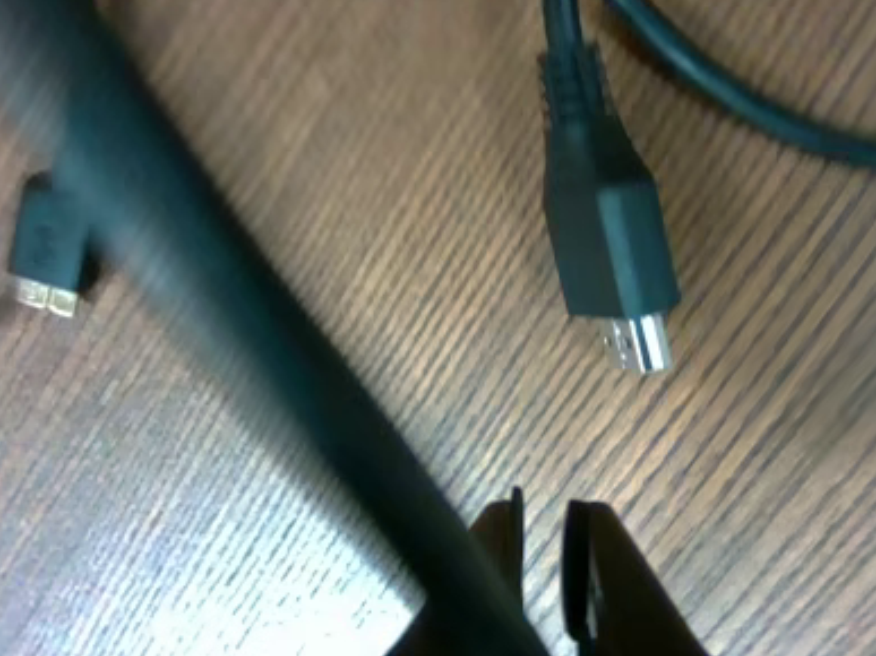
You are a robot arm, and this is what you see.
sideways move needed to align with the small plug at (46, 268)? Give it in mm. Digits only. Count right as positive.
-100

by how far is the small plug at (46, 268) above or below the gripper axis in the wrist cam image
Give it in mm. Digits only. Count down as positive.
-11

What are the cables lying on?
The cables are lying on a brown wood-grain surface.

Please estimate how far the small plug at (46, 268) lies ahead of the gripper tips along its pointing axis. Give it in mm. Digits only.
59

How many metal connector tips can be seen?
Two

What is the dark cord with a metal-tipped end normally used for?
Connecting electronic devices

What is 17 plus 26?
43

